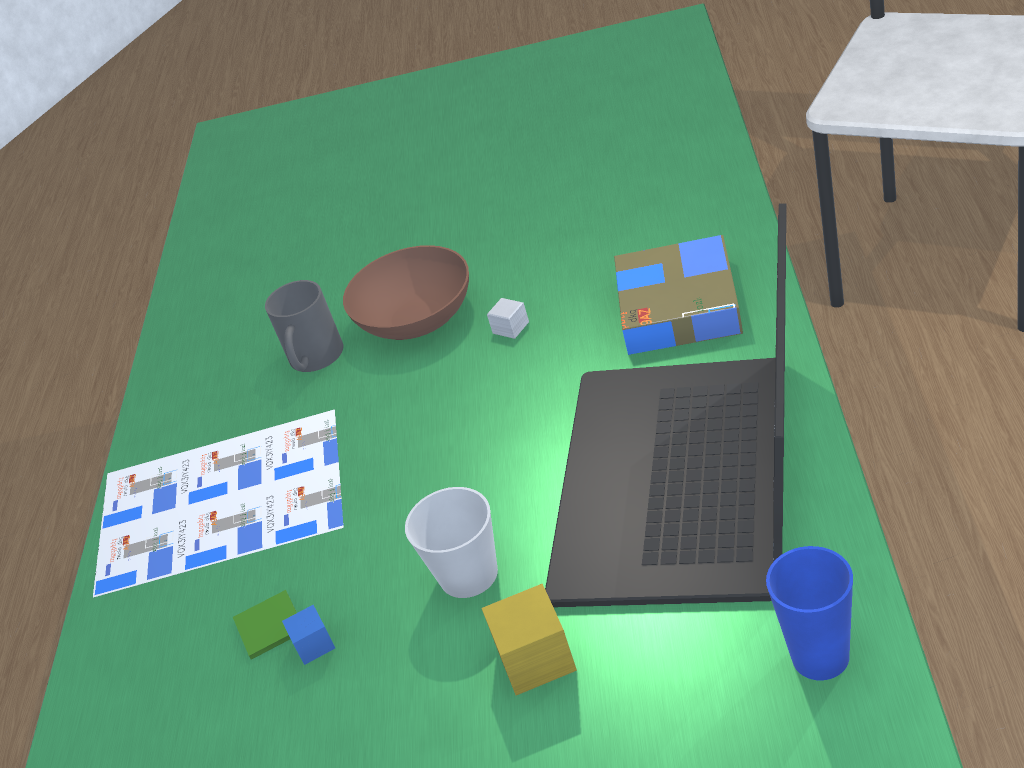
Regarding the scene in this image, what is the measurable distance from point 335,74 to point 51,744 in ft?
10.308

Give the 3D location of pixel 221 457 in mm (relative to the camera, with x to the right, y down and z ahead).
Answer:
(-358, 90, 1696)

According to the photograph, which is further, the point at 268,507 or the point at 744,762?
the point at 268,507

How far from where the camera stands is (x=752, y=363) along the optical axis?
5.185 ft

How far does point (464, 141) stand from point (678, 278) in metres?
0.583

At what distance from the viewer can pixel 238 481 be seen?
1.654 meters

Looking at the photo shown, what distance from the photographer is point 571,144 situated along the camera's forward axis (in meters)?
2.052

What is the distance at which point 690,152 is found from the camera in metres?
1.961

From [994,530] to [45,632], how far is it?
1801mm

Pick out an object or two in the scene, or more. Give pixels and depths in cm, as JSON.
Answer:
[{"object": "mug", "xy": [304, 325], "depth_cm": 173.7}, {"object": "tile", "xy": [265, 624], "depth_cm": 146.0}]

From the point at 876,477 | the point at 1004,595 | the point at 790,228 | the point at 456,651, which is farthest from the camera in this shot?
the point at 790,228

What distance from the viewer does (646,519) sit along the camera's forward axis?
4.714ft

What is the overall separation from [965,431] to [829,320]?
427mm

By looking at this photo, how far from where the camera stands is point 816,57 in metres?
3.669

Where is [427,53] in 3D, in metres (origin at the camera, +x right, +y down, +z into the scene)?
(-0.259, -1.013, 4.221)

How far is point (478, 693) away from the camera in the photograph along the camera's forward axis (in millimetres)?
1336

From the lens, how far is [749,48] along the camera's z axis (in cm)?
378.8

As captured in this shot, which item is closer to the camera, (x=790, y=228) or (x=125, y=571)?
(x=125, y=571)
